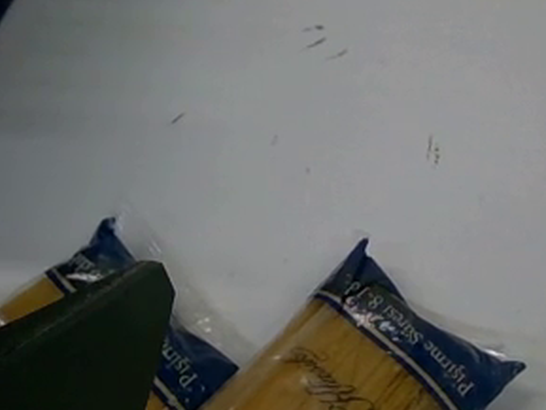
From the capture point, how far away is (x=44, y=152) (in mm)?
348

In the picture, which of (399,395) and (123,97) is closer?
(399,395)

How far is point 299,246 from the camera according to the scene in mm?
310

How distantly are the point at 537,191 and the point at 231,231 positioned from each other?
0.135 metres

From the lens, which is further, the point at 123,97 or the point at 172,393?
the point at 123,97

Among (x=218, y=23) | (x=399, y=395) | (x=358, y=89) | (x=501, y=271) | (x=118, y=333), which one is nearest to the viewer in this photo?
(x=118, y=333)

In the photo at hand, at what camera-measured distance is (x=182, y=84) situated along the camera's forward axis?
368mm

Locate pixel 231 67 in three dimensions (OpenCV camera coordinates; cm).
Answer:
(-1.9, -6.8, 37.3)

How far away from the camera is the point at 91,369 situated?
0.123m

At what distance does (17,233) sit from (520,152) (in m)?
0.219

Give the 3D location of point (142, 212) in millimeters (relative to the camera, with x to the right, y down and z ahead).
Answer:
(-53, 3, 326)

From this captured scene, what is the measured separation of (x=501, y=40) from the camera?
37.3 cm

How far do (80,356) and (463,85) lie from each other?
0.917 ft

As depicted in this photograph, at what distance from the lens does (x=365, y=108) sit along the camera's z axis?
35.2 centimetres

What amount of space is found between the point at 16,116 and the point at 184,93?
76mm

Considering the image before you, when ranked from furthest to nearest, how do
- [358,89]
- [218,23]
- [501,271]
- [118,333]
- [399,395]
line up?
[218,23]
[358,89]
[501,271]
[399,395]
[118,333]

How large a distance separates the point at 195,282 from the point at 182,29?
0.489ft

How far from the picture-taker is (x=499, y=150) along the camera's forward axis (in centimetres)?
33.1

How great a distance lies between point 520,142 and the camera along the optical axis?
1.094 ft

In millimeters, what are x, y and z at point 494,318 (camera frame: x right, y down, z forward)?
(87, 45, 284)

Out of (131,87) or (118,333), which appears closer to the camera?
(118,333)

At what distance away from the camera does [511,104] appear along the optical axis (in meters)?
0.347

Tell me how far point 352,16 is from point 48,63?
6.01 inches
